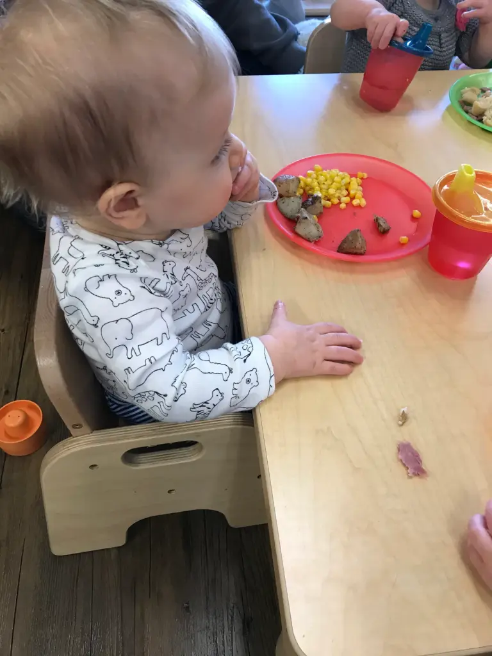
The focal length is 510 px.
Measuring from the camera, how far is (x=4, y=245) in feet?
5.33

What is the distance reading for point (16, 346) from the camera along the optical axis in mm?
1404

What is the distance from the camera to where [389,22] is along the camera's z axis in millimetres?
860

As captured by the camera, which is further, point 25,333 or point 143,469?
point 25,333

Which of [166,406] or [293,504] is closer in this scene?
[293,504]

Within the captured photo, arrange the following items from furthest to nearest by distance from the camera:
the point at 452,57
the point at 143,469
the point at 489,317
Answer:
the point at 452,57, the point at 143,469, the point at 489,317

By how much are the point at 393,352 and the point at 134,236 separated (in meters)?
0.33

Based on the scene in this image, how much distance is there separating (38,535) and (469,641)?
0.95m

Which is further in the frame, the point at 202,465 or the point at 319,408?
the point at 202,465

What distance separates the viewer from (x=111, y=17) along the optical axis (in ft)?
1.39

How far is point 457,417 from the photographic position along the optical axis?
1.74 feet

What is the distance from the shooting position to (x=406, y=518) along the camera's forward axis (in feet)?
1.50

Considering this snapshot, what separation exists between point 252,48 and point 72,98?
3.94 ft

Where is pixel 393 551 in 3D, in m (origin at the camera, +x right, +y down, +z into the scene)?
(0.13, 0.19, 0.44)

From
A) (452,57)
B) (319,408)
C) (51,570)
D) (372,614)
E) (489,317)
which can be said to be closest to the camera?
(372,614)

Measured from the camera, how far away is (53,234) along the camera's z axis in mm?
594

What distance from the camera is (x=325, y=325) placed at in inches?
23.7

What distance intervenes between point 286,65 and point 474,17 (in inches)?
22.6

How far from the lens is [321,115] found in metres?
0.93

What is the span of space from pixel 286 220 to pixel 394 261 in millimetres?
165

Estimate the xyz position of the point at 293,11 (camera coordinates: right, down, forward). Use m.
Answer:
(0.17, -1.12, 1.80)

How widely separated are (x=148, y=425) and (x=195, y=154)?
0.36 metres

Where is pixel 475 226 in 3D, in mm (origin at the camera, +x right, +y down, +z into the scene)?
(264, -117, 588)
